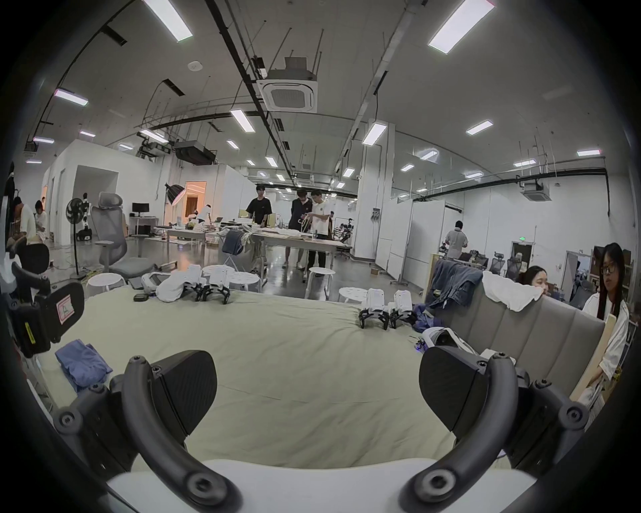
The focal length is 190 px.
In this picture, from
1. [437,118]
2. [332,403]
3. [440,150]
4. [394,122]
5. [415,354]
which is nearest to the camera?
[332,403]

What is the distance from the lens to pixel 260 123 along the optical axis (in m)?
5.141

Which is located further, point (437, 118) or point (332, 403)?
point (437, 118)

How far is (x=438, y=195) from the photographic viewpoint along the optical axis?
23.833 ft

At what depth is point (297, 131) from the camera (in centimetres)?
642.7

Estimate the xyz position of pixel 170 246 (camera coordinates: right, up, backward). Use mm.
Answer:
(-4569, 304, -4616)

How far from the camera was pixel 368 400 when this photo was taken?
1.401 ft

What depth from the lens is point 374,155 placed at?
5.853 meters

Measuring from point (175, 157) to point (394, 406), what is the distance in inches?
355.14

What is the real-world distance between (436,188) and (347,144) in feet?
15.019

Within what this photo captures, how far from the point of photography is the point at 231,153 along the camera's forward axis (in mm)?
6433

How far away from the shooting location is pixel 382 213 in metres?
5.693

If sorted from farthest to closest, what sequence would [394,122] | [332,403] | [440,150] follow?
[440,150] > [394,122] > [332,403]

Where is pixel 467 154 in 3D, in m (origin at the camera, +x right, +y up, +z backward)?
(6.021, 4.211, -5.474)

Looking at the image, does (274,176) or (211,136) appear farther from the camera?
(274,176)

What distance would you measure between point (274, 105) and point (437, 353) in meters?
4.226

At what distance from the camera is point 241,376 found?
458 millimetres

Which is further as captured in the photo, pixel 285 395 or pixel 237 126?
pixel 237 126

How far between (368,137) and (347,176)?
10.016 ft

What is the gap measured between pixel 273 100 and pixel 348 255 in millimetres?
5328

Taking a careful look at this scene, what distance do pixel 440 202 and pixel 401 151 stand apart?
4583 millimetres

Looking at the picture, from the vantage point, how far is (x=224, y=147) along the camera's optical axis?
242.58 inches

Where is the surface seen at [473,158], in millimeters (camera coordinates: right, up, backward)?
(6474, 4158, -5559)
